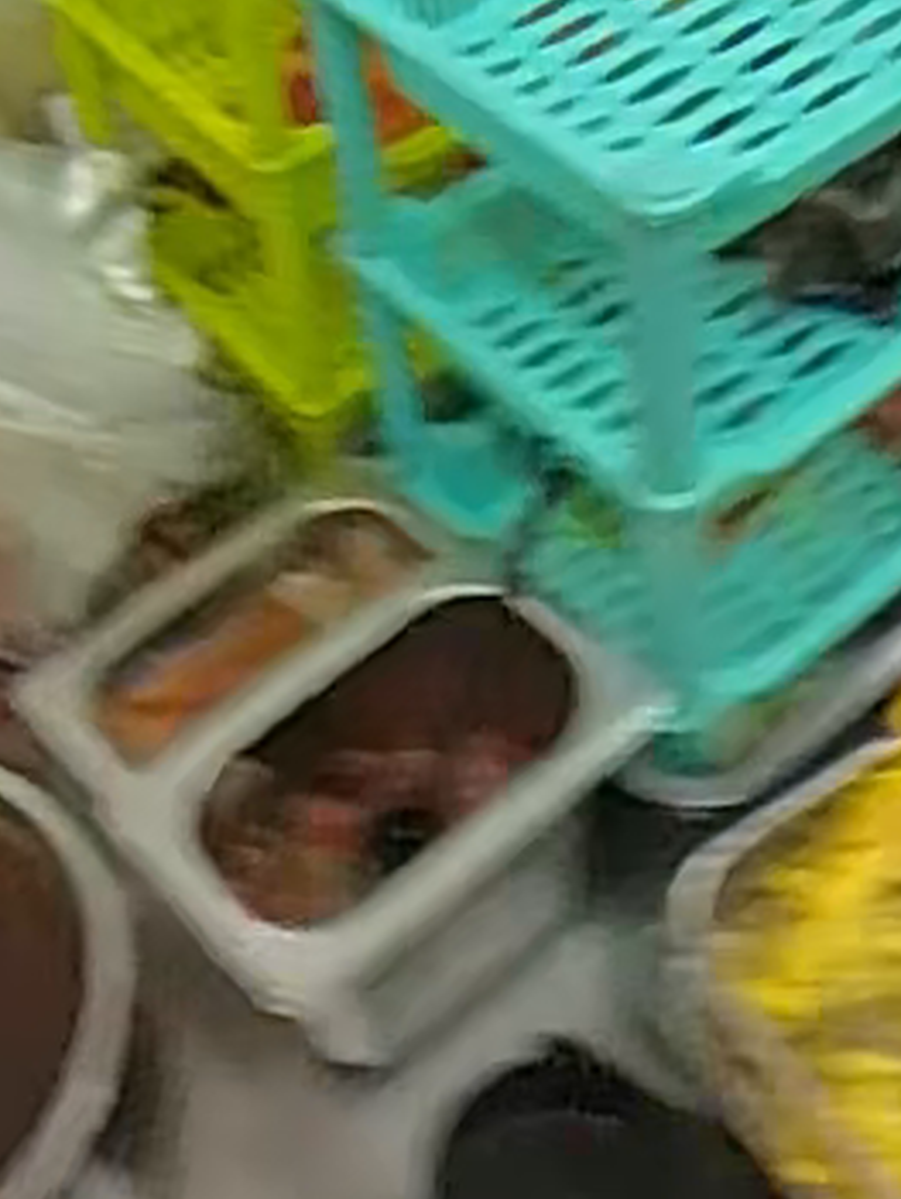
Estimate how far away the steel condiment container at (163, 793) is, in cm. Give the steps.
Edges: (182, 563), (545, 947)
Real size ≈ 20.6 cm
Size in the image = √((545 − 182)² + (947 − 563)²) = 528 px
Focal length ≈ 1960 px
Depth = focal length × real size / size in the image = 1960 × 20.6 / 528 = 76.5 cm
